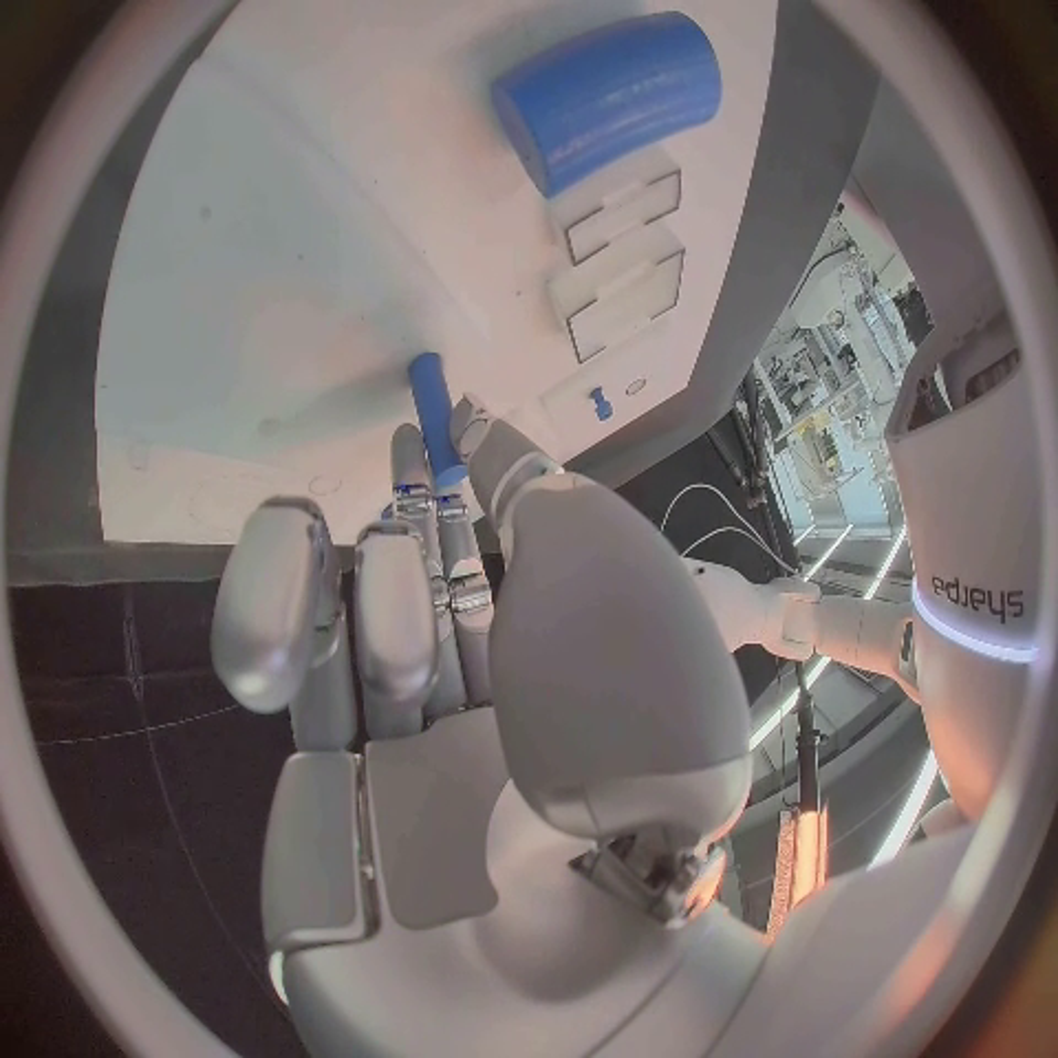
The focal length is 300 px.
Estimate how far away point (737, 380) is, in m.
0.404
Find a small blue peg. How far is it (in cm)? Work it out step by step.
Pixel: (430, 417)
Endpoints: (421, 353), (451, 482)
Span in pixels = sqrt((451 - 421)^2 + (482 - 353)^2) = 132 px
True span: about 5.6 cm
Distance from the camera = focal length * true span / span in pixels = 300 * 5.6 / 132 = 12.7 cm
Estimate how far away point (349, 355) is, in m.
0.113
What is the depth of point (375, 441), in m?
0.176
